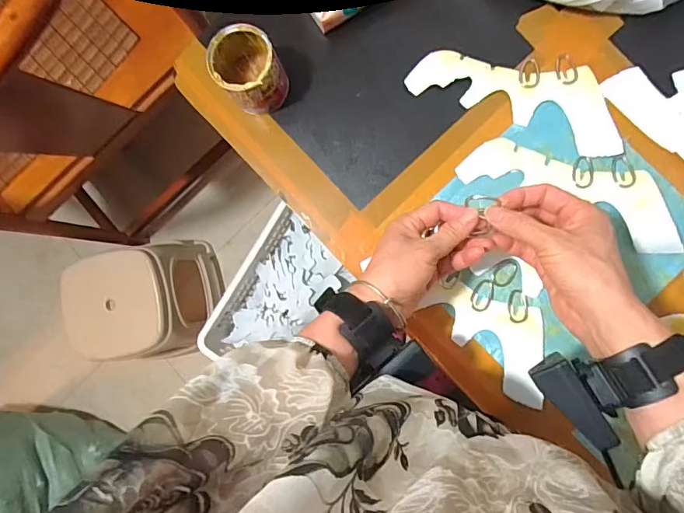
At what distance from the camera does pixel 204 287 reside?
115.0 cm

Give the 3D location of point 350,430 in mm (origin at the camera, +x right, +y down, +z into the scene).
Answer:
(5, 94, 249)

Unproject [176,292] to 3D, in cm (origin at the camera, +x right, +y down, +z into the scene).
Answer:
(-38.1, 8.3, 105.4)

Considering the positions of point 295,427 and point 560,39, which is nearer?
point 295,427

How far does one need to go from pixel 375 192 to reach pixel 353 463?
0.309 m

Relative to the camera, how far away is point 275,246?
104.9 cm

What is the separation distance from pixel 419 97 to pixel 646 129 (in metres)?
0.225

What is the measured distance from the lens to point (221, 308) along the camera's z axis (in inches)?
41.17

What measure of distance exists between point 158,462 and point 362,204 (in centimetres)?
31.9

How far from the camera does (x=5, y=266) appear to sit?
1307 mm

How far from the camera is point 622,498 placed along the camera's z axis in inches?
12.34

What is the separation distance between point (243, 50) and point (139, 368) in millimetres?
1056

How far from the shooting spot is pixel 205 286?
3.784ft

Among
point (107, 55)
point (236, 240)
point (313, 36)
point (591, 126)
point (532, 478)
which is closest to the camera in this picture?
point (532, 478)

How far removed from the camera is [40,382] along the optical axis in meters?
1.331

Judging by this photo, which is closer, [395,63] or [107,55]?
[395,63]

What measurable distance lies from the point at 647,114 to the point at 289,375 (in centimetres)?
42.8

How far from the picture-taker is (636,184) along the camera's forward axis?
17.63 inches

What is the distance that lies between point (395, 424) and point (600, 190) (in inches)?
13.18

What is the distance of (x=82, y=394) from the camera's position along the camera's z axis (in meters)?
1.327

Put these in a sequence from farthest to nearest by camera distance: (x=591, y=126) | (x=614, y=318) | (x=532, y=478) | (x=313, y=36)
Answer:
(x=313, y=36), (x=591, y=126), (x=614, y=318), (x=532, y=478)

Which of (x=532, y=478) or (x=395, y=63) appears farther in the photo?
(x=395, y=63)

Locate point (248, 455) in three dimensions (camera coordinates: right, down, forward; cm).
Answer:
(-5.5, 11.7, 27.1)
